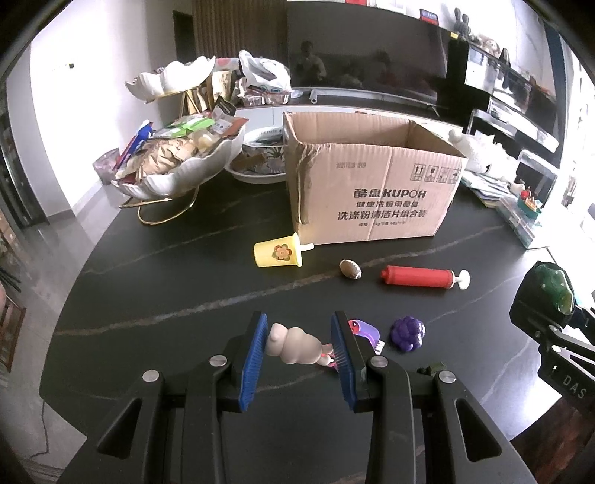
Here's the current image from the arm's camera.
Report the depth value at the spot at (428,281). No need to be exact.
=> about 26 centimetres
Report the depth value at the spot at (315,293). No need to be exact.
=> about 27 centimetres
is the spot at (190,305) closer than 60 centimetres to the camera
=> yes
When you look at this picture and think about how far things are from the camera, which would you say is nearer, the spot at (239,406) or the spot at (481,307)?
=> the spot at (239,406)
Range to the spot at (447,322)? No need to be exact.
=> about 24 centimetres
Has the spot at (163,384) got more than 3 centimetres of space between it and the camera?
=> yes
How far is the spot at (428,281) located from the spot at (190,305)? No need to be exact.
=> about 30 centimetres
